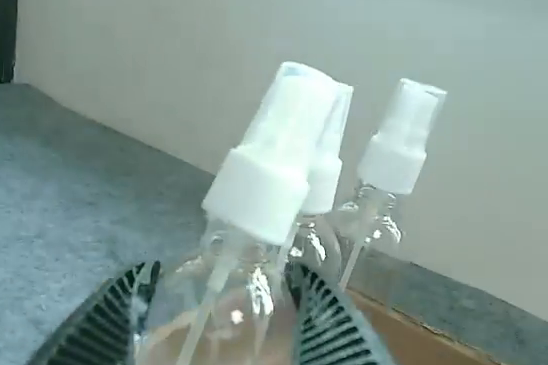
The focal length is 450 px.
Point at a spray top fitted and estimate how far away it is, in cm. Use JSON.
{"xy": [391, 164], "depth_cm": 17.5}
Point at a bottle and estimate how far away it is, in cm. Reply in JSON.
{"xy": [369, 232], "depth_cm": 18.4}
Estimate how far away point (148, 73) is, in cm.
49.7
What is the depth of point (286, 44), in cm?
40.4
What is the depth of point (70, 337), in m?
0.086
